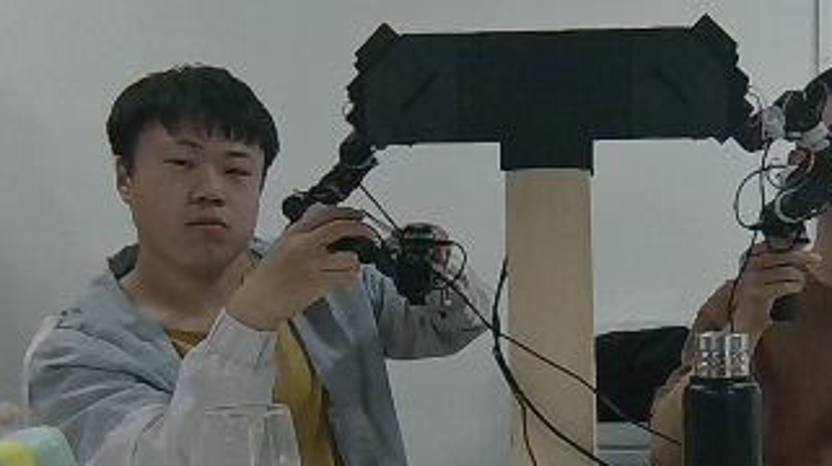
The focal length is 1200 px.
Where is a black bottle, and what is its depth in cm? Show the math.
Position in the image: (724, 397)
Edges: (685, 447), (760, 447)
Size in the image = 760 - 685 = 75 px
Actual size ~ 6.5 cm
Depth = focal length * actual size / size in the image = 1200 * 6.5 / 75 = 104.0 cm
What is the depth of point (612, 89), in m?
1.297
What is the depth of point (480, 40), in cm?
129.1
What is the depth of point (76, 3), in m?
2.508
